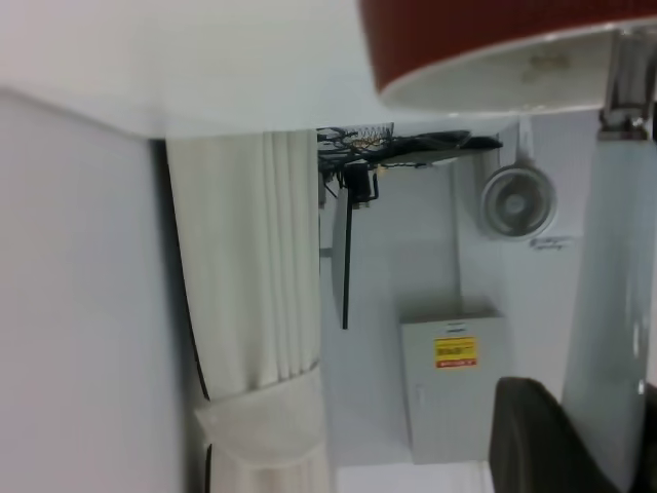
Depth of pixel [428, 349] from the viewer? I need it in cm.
About 357.2 centimetres from the camera.
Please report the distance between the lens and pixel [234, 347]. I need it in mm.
Estimated at 790 millimetres.
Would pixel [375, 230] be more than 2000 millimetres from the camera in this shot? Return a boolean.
True
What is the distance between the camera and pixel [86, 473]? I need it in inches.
21.3 inches or so.
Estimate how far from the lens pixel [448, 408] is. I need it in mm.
Roughly 3567 millimetres from the viewpoint.
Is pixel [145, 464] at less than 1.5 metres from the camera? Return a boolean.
True
